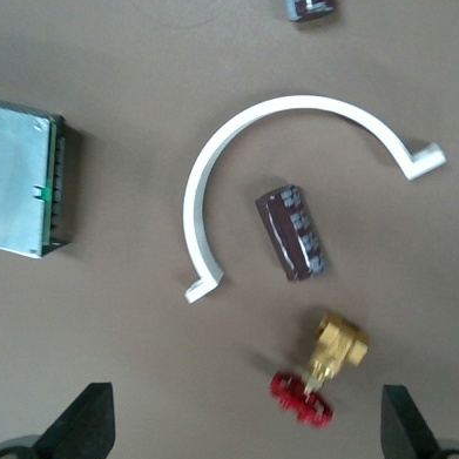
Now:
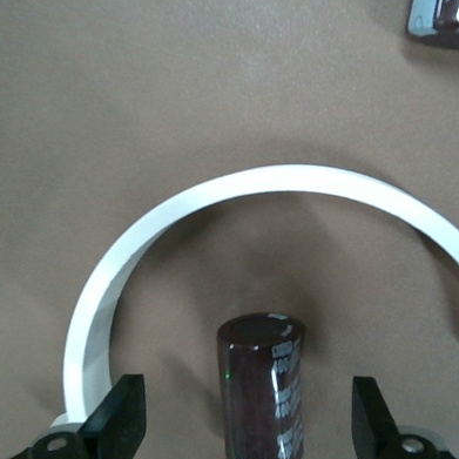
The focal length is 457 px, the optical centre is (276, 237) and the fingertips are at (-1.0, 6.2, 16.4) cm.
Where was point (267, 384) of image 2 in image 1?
[284, 213]
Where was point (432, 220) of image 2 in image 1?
[341, 105]
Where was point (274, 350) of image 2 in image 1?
[282, 195]
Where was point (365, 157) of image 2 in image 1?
[298, 87]
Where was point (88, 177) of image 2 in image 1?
[167, 151]
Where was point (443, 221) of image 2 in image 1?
[346, 104]
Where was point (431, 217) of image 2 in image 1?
[340, 104]
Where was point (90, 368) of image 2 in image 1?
[201, 244]
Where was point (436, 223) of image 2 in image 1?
[344, 107]
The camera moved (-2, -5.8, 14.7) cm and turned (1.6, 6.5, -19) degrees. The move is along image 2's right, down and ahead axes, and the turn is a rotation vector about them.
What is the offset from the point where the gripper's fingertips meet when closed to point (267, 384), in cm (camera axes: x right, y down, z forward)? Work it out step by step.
Same point in image 1: (284, 213)
Lens distortion: small
Corrected for the turn = (284, 213) rotated by (-1.6, -6.5, 19) degrees = (238, 221)
Disparity in y = 221 - 384 = -163 px
Pixels from centre = 221 - 237 = -16 px
Depth = (focal length * move down - pixels from centre * move ahead) / disparity = (457 * (-5.8) - (-16) * 14.7) / (-163) = (-2650.6 - (-235.2)) / (-163) = -2415.4 / (-163) = 14.8 cm
Right of the camera = (x - centre x) * depth / focal length = (267 - 276) * 14.8 / 457 = -0.3 cm
Down from the camera = (y - centre y) * depth / focal length = (384 - 237) * 14.8 / 457 = 4.8 cm
From the fingertips = (right, down, depth) - fingertips = (-0.3, 4.8, 14.8) - (-1.0, 6.2, 16.4) = (0.7, -1.4, -1.6) cm
Would the fingertips close on that exact spot? maybe
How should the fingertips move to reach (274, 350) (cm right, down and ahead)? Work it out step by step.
Same point in image 1: (282, 195)
Lens distortion: small
Corrected for the turn = (282, 195) rotated by (-1.6, -6.5, 19) degrees = (242, 203)
Disparity in y = 203 - 350 = -147 px
Pixels from centre = 203 - 237 = -34 px
Depth = (focal length * move down - pixels from centre * move ahead) / disparity = (457 * (-5.8) - (-34) * 14.7) / (-147) = (-2650.6 - (-499.8)) / (-147) = -2150.8 / (-147) = 14.6 cm
Right of the camera = (x - centre x) * depth / focal length = (274 - 276) * 14.6 / 457 = -0.1 cm
Down from the camera = (y - centre y) * depth / focal length = (350 - 237) * 14.6 / 457 = 3.6 cm
From the fingertips = (right, down, depth) - fingertips = (-0.1, 3.6, 14.6) - (-1.0, 6.2, 16.4) = (0.9, -2.6, -1.8) cm
Would the fingertips close on that exact spot? no
